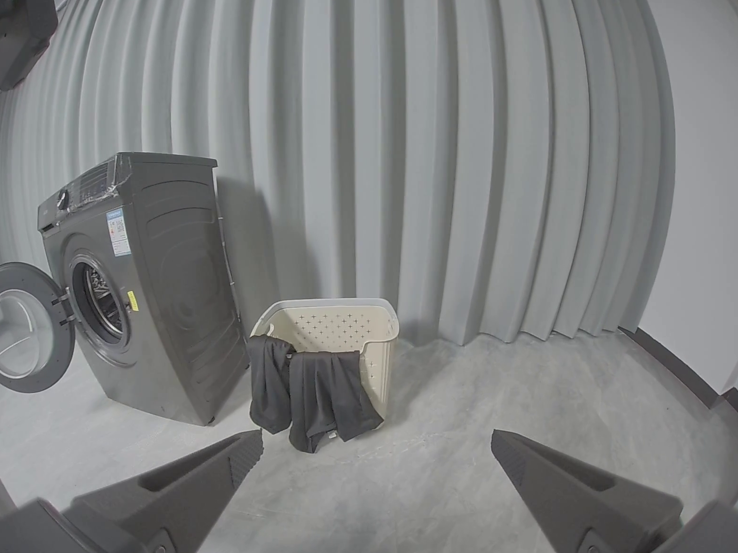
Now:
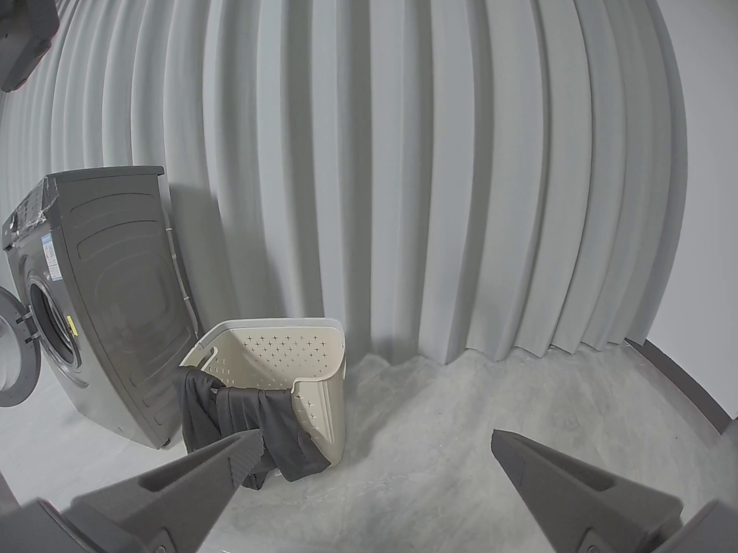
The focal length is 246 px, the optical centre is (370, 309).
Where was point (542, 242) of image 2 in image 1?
[545, 239]
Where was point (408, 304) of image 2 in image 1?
[432, 291]
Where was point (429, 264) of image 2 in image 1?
[450, 257]
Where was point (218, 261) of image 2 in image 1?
[258, 251]
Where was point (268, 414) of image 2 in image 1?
[339, 374]
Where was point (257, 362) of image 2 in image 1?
[306, 339]
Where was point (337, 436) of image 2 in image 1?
[387, 398]
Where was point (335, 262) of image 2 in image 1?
[372, 253]
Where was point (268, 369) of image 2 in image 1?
[315, 346]
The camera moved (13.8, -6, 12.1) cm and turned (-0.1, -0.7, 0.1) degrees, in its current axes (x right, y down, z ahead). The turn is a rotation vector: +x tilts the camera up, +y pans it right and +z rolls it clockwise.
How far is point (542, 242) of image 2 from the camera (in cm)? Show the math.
Match in image 1: (545, 239)
Lens distortion: too large to triangulate
Estimated depth ≈ 81.9 cm
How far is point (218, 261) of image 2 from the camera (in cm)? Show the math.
Match in image 1: (258, 251)
Lens distortion: too large to triangulate
Estimated depth ≈ 89.1 cm
